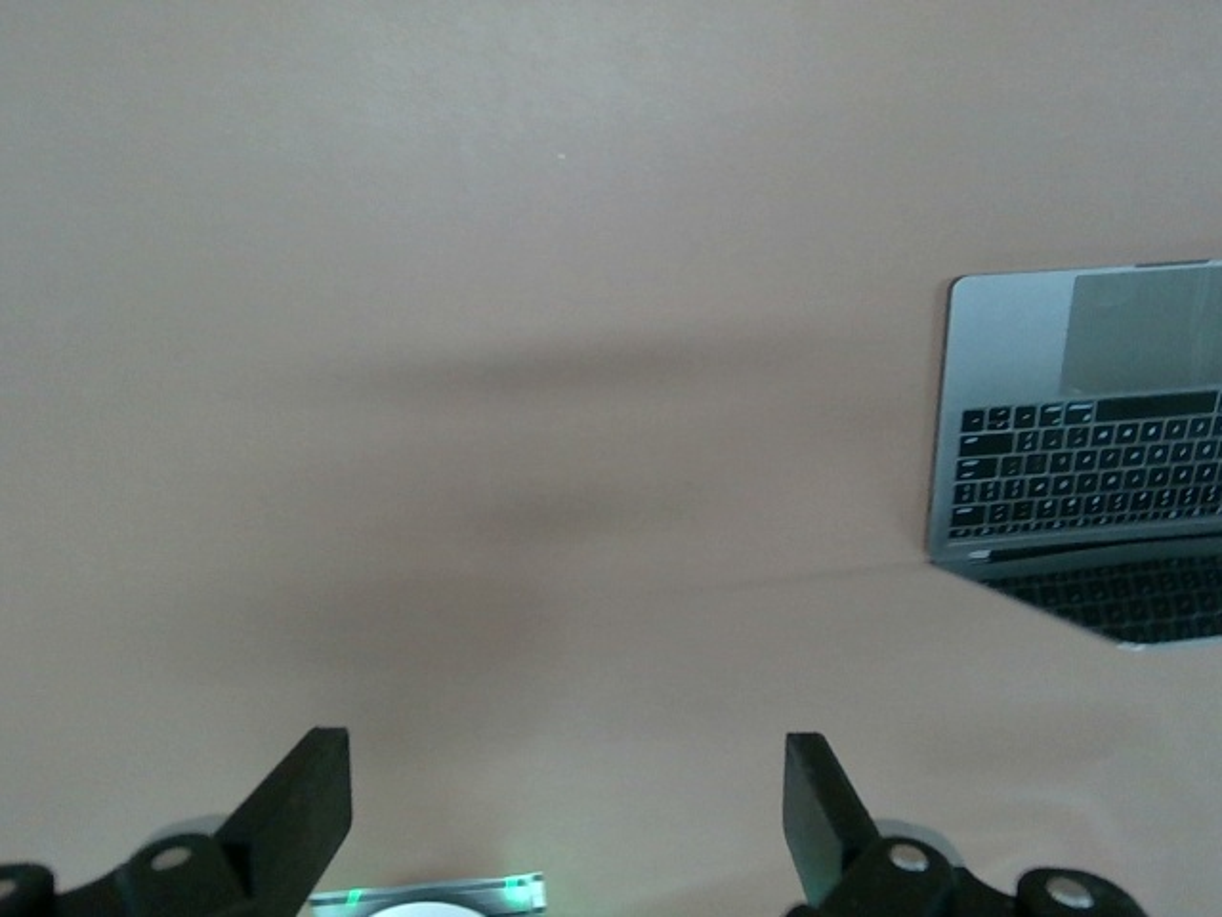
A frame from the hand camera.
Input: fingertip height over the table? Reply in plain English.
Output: The drop is 346 millimetres.
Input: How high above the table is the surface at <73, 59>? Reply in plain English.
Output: It's 0 millimetres up.
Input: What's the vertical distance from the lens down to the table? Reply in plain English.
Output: It's 479 millimetres up.
